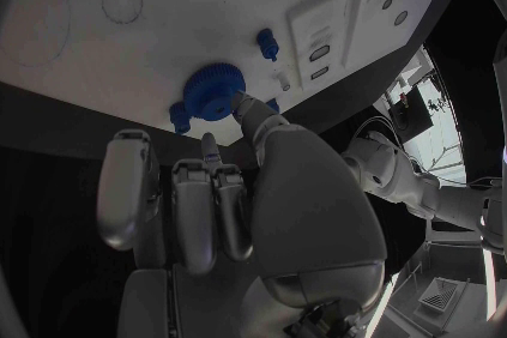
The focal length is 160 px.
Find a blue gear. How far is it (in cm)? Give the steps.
Position in the image: (216, 89)
Edge pixels: (213, 64), (213, 120)
Size in the image = 120 - 64 = 56 px
Physical size ≈ 4.8 cm
Depth = focal length · physical size / size in the image = 160 · 4.8 / 56 = 13.7 cm
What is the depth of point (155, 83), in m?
0.114
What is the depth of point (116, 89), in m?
0.097
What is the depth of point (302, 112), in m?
0.318
